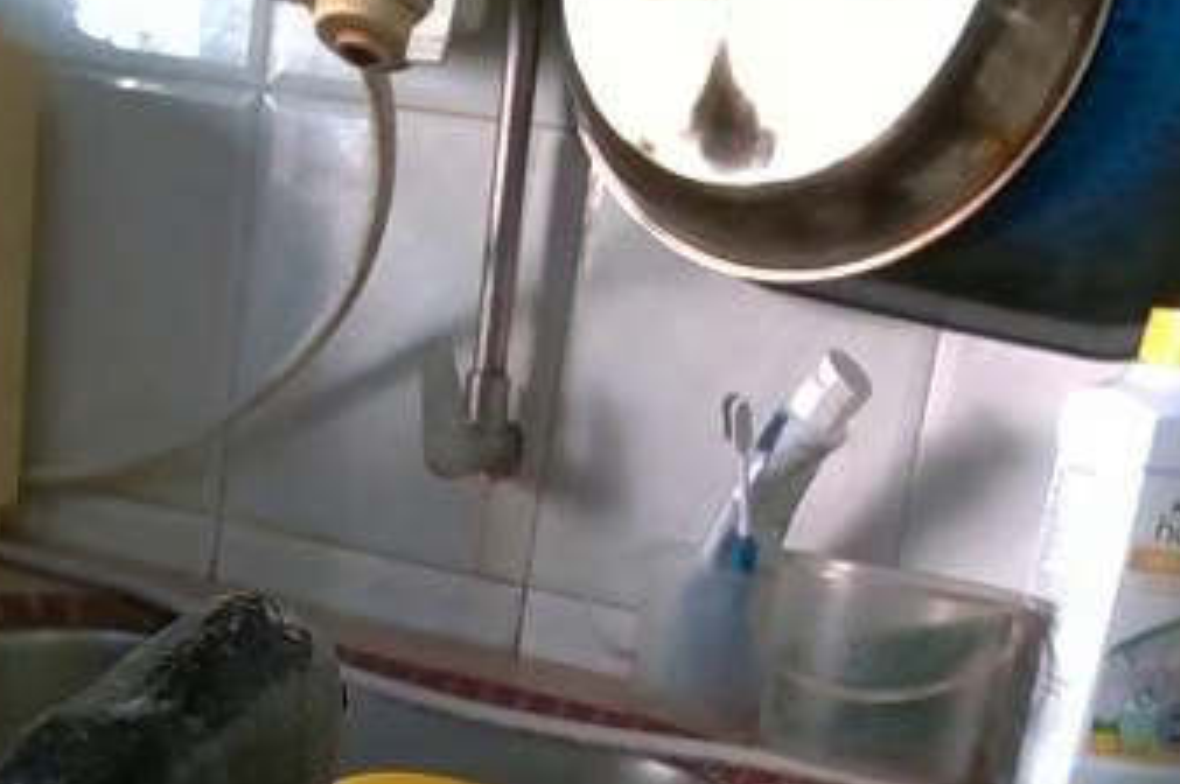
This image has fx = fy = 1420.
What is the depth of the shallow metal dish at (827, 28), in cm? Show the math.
Actual size ≈ 23.5 cm
Endpoints: (568, 28), (1101, 28)
Apparent size = 1101 − 568 = 533 px
Distance = focal length × actual size ÷ apparent size = 1420 × 23.5 ÷ 533 = 62.6 cm
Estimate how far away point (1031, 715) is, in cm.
60.9
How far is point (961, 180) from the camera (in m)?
0.600
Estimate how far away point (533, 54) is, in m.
0.684
